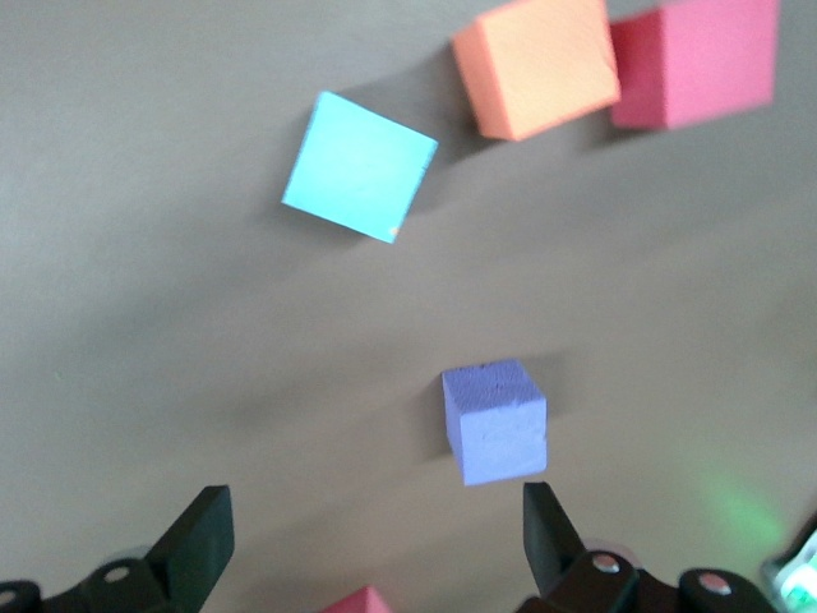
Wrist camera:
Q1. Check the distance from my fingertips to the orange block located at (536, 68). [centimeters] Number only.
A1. 20.5

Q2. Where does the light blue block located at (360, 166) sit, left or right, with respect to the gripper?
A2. left

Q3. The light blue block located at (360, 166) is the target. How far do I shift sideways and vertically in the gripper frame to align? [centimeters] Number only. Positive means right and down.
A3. [-1.4, -12.1]

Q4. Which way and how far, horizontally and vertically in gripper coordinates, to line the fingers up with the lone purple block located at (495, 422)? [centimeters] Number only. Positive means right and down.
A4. [6.7, 3.3]

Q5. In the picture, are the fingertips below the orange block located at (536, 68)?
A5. yes

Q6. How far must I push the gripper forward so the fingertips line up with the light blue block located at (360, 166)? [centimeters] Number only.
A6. 10.0

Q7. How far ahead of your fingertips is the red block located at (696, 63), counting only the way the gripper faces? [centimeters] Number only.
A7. 10.5

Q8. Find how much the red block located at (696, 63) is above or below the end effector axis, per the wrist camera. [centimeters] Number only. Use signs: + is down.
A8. -17.4

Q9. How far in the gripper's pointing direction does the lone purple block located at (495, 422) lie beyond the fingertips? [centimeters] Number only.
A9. 15.6

